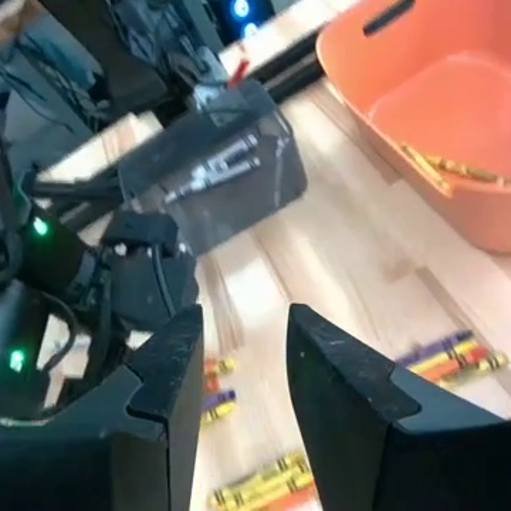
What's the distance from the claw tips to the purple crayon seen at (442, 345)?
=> It measures 314 mm.
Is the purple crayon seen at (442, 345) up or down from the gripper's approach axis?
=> Move down.
